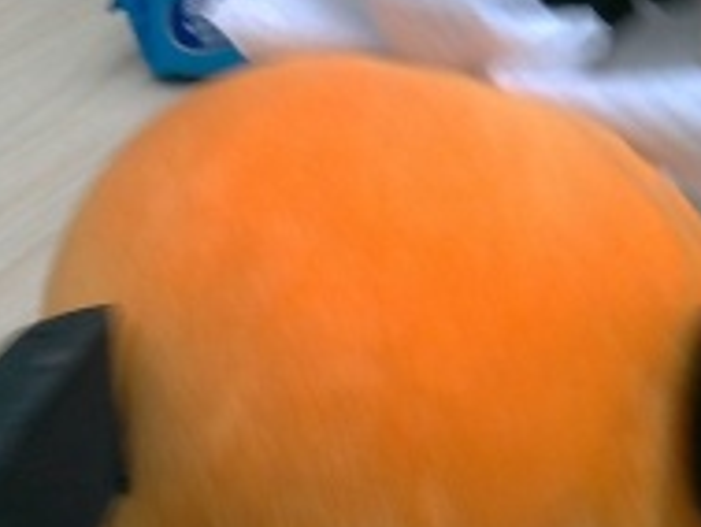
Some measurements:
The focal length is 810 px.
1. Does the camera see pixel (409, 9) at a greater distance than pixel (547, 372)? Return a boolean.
true
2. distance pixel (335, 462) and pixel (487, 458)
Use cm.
about 1.6 cm
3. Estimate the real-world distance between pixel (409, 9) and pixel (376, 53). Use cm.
about 1.1 cm
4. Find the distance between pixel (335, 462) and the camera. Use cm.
about 8.4 cm
